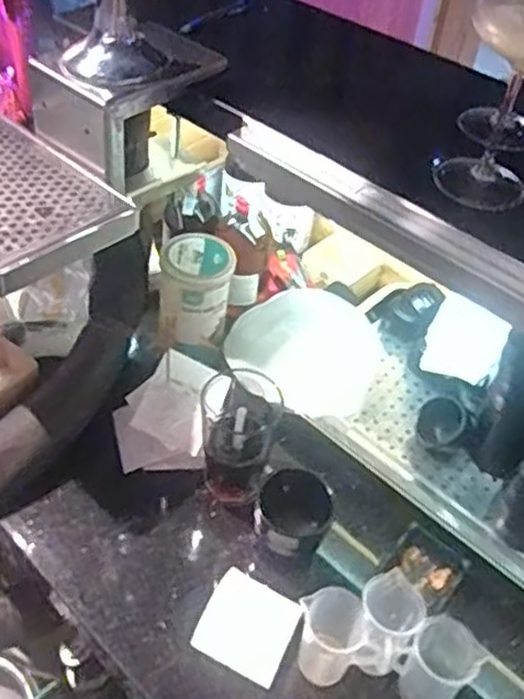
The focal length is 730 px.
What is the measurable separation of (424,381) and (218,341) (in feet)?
0.850

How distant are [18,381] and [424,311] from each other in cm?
50.4

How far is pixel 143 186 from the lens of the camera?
2.660ft

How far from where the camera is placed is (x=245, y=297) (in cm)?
95.1

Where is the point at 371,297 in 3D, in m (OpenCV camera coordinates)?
(0.148, -0.073, 0.990)

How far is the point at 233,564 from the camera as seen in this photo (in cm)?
74.8

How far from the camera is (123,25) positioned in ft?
2.232

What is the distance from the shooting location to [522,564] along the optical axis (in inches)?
30.46

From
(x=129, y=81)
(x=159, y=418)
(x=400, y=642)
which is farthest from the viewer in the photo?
(x=159, y=418)

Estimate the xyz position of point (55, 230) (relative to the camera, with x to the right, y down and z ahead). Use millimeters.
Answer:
(-199, -115, 680)

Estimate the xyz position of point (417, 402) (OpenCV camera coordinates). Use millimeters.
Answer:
(187, 61, 898)

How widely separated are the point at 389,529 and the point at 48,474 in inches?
14.36

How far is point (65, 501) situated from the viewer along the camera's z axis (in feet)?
2.565

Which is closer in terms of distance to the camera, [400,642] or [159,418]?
[400,642]

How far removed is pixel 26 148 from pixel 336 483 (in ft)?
1.635

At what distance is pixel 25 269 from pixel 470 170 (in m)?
0.411

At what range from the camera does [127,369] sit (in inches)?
33.28

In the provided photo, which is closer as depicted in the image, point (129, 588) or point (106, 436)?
point (129, 588)

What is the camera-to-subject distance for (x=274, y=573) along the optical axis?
29.59 inches

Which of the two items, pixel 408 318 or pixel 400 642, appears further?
pixel 408 318

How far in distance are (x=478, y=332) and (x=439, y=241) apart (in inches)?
9.77

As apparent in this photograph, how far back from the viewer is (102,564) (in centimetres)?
73.3

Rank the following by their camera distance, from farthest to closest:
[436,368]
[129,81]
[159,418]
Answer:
[436,368]
[159,418]
[129,81]
